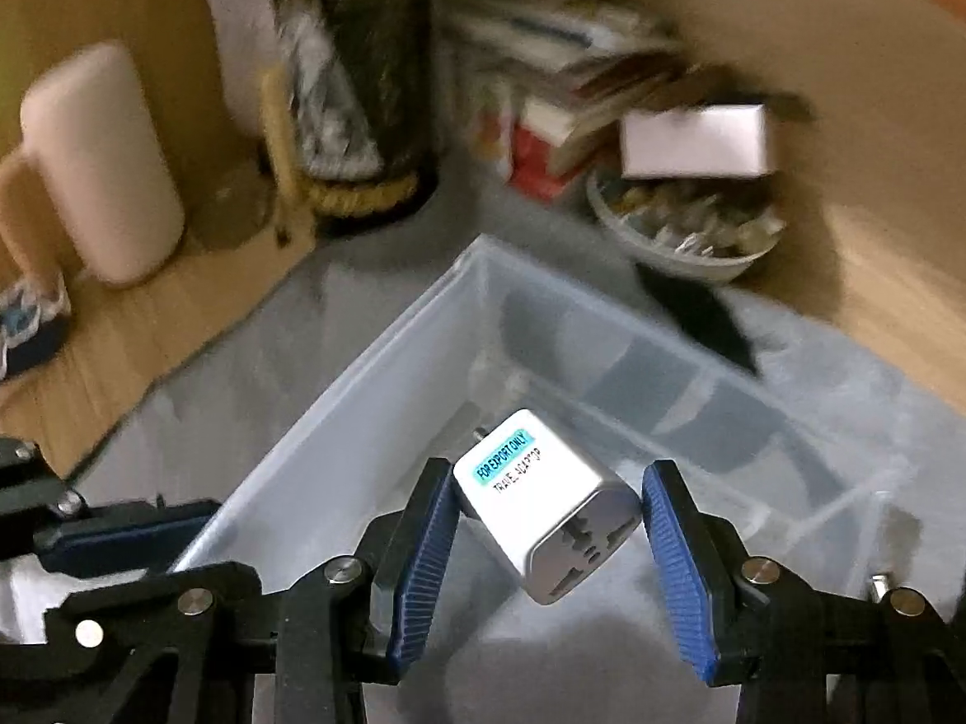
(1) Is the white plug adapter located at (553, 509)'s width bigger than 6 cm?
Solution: no
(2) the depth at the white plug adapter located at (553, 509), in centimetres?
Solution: 9.6 cm
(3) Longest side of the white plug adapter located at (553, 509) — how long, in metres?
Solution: 0.038 m
